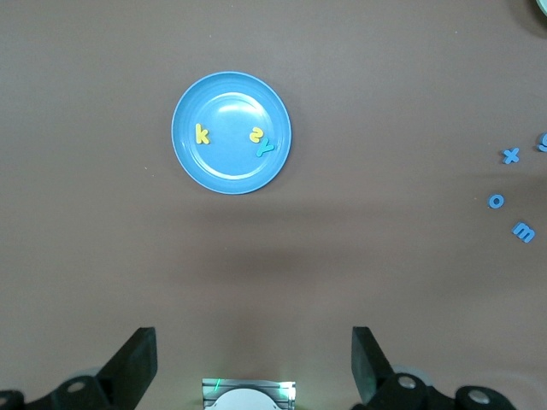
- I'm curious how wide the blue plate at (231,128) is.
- About 197 mm.
